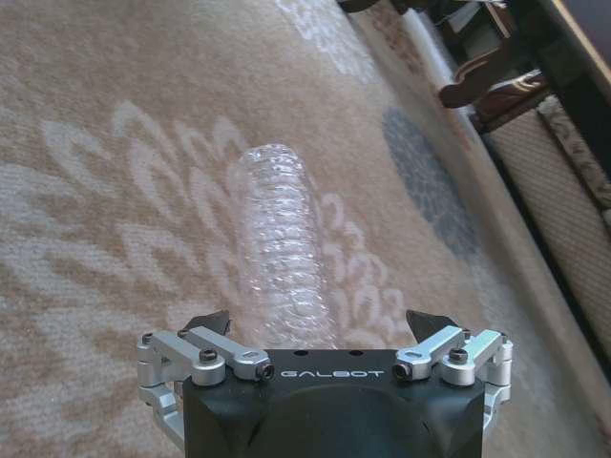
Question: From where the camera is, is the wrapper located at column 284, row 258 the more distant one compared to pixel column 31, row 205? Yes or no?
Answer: Yes

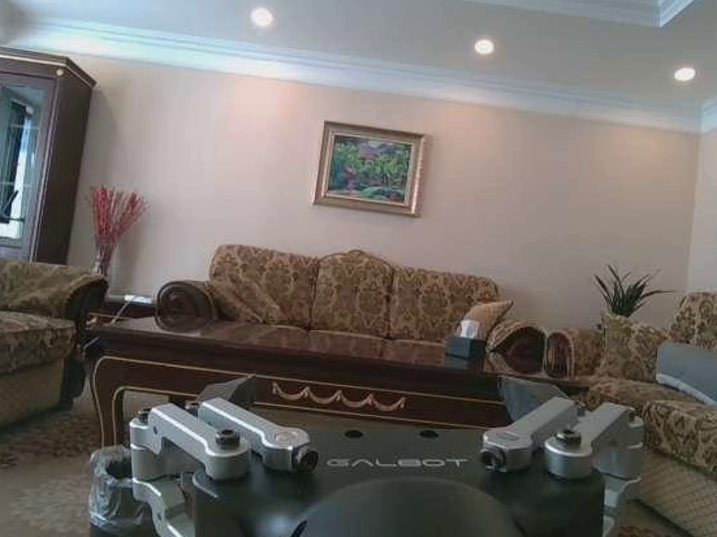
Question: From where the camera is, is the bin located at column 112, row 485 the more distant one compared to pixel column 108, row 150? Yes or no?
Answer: No

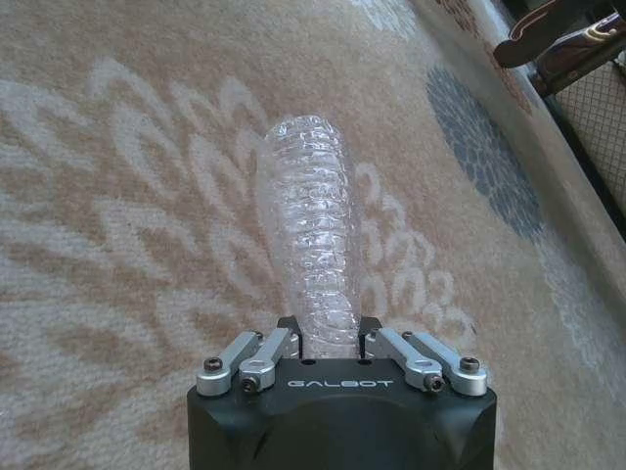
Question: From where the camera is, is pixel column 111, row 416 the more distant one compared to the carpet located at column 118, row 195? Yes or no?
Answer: No

